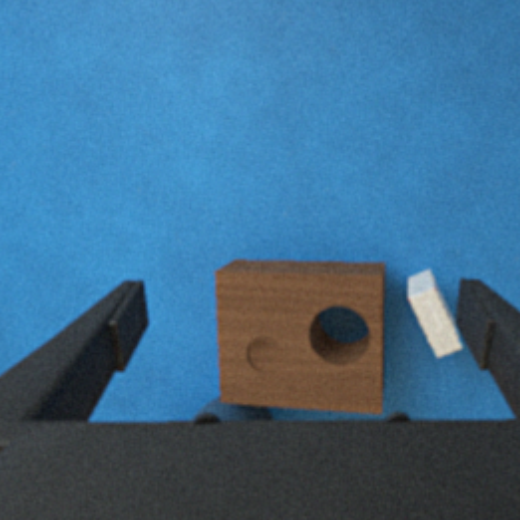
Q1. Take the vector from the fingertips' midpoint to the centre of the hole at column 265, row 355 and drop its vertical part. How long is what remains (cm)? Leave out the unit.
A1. 10.7

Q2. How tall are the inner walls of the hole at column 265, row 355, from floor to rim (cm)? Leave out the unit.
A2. 0.4

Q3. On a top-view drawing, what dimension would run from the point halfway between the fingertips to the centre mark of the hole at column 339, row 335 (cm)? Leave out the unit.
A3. 7.2

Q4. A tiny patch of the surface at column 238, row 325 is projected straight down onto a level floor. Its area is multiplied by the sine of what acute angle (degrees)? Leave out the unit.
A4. 90

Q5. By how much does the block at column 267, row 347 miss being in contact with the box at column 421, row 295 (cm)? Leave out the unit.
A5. 1.6

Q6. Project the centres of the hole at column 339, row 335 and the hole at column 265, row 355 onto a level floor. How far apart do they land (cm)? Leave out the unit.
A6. 5.4

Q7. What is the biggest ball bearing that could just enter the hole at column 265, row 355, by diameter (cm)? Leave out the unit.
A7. 2.7

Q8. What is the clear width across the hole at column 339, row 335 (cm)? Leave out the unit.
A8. 4.1

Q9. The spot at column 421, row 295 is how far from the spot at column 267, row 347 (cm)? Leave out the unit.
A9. 11.3

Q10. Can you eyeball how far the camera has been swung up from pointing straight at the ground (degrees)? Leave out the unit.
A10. 19

